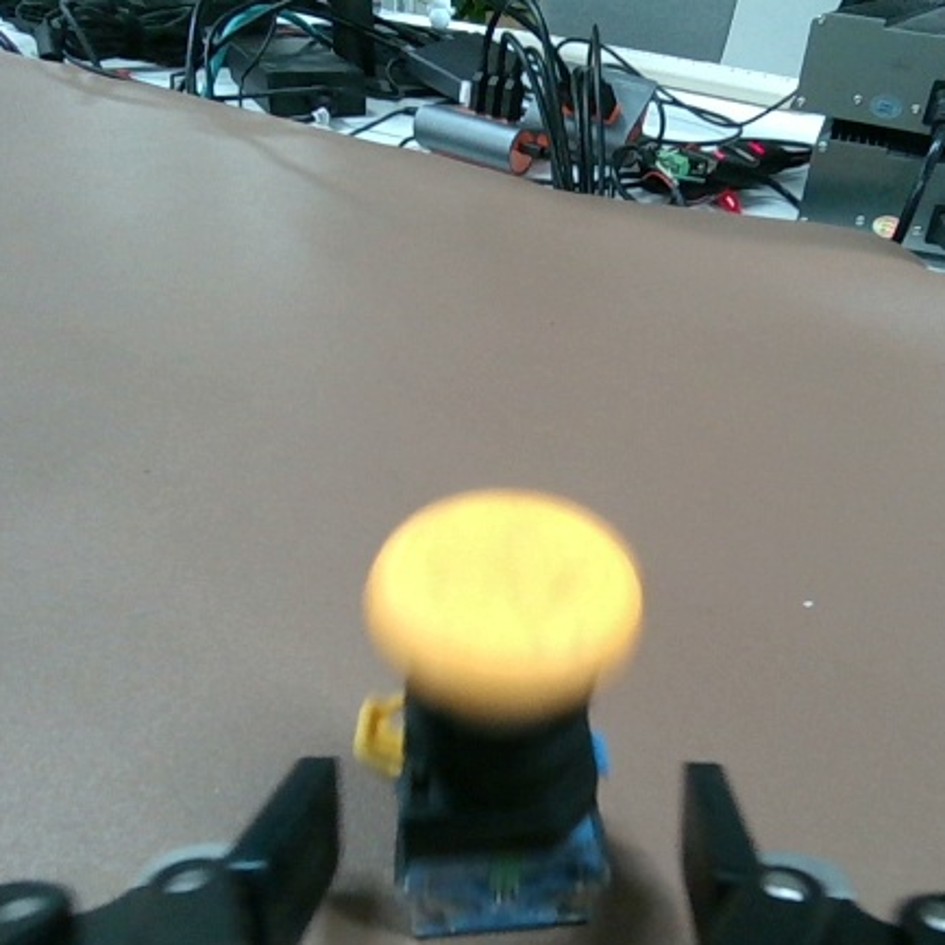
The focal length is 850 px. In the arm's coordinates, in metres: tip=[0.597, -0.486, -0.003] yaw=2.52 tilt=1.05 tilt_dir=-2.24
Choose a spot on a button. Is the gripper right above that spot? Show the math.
Button: pixel (506, 639)
Spot straight below the gripper: (509, 833)
Gap right in the picture ~ -0.002 m
Gap up in the picture ~ -0.020 m (measured parallel to the ground, though from here the point appears above the landing spot)
Picture right, in the arm's axes = (cos(yaw), sin(yaw)) = (cos(2.52), sin(2.52)) = (-0.813, 0.582)
Picture up, in the arm's axes = (-sin(yaw), cos(yaw)) = (-0.582, -0.813)
Move = gap right * picture right + gap up * picture up = -0.002 * (-0.813, 0.582) + (-0.020) * (-0.582, -0.813) = (0.013, 0.015) m
New position = tip + move = (0.597, -0.486) + (0.013, 0.015) = (0.610, -0.471) m
Length of the move = sqrt(0.013**2 + 0.015**2) = 0.01985 m
Lined up (within 0.02 m)? 0.01985 < 0.02, so yes
